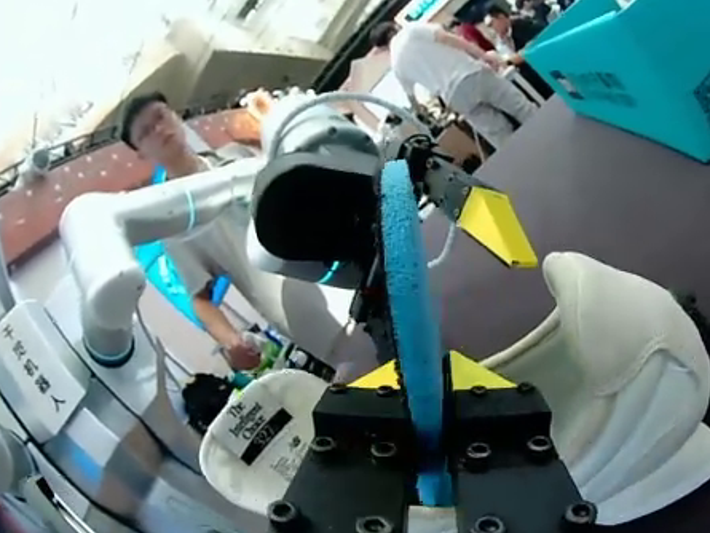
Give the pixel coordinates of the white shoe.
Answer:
(618, 364)

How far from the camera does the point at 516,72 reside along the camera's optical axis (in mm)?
1904

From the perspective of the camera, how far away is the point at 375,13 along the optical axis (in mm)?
5711

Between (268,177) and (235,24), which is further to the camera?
(235,24)

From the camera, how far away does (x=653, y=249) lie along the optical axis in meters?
0.168

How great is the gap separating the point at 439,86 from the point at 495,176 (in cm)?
156.5

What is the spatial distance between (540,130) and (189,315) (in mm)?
2069

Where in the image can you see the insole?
(406,267)

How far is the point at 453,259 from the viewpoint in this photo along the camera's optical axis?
515 millimetres

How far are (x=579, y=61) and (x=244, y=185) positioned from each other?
0.644 m

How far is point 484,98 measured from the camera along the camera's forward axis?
1.785 m

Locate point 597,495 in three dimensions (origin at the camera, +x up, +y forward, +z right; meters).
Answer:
(-0.107, 0.093, 0.095)

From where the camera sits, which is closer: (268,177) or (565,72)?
(268,177)

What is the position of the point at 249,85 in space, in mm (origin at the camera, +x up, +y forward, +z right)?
(3336, 5604, -2212)

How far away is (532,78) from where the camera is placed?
202.4cm

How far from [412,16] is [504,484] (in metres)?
7.635

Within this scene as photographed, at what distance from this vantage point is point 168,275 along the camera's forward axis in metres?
1.872

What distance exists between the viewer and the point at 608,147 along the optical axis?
0.949 ft

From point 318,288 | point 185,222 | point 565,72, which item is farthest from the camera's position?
point 318,288
